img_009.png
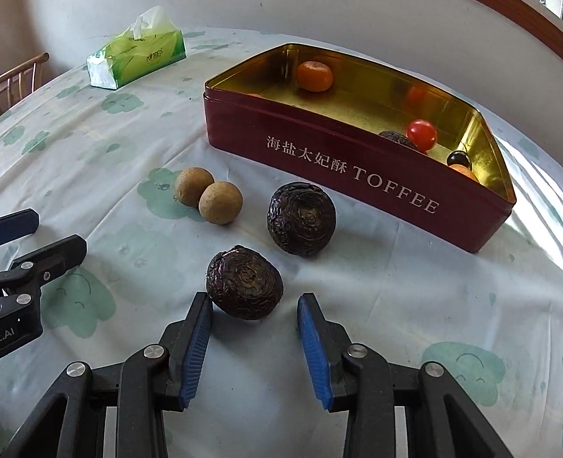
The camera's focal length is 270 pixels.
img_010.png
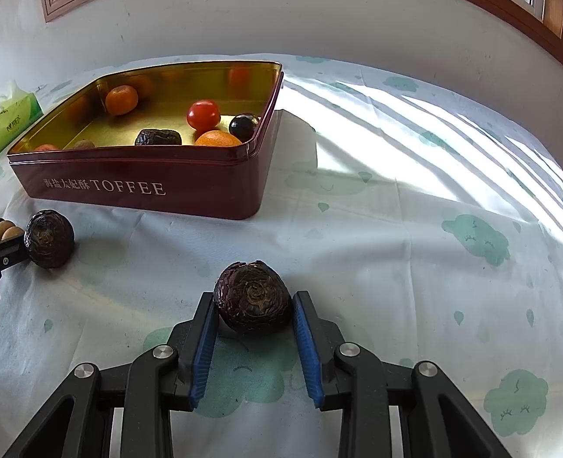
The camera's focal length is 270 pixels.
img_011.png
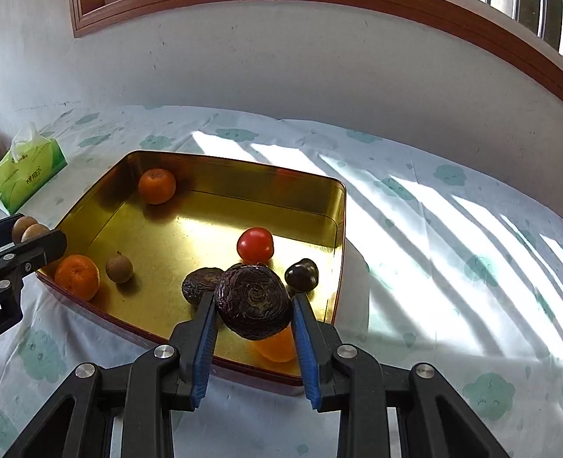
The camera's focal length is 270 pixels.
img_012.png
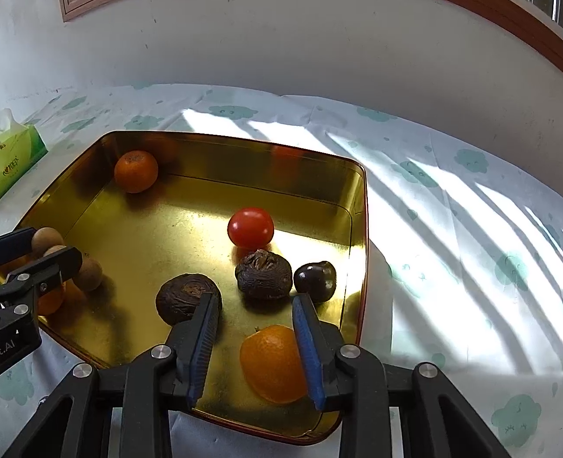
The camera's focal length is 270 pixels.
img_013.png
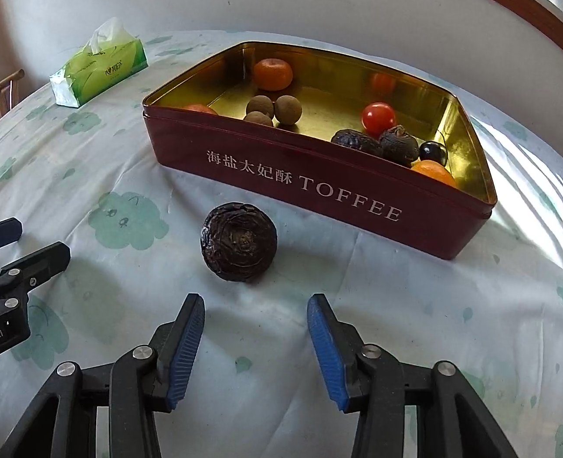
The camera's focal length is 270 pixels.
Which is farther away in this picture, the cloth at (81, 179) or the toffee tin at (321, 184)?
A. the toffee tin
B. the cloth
B.
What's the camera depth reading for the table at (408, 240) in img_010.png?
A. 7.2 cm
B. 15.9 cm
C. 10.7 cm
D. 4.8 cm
B.
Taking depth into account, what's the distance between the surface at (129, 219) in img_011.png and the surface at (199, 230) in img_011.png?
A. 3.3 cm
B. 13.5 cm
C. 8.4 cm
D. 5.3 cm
C.
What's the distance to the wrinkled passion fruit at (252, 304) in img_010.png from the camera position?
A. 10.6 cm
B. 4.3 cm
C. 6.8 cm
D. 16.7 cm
A.
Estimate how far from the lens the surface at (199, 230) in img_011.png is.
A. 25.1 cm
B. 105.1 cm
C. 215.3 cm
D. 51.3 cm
A.
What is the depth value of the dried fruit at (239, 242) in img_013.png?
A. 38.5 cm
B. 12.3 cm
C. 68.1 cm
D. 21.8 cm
B.
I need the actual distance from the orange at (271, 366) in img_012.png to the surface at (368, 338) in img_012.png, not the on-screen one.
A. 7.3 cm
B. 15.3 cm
A.
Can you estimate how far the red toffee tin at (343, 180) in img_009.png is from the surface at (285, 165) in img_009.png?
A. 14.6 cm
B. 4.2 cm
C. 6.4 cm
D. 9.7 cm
B.
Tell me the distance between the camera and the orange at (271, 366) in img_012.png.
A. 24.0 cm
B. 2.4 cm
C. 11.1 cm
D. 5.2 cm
C.
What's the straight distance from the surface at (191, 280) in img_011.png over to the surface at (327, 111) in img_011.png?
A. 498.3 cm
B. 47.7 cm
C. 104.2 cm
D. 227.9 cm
B.
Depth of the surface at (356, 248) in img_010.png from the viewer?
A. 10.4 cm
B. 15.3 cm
B.
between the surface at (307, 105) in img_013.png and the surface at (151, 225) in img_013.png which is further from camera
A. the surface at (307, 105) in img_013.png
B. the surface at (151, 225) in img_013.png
A.
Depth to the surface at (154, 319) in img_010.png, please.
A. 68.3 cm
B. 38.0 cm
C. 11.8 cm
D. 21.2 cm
C.
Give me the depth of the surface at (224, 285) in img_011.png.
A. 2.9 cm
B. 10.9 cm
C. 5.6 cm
B.
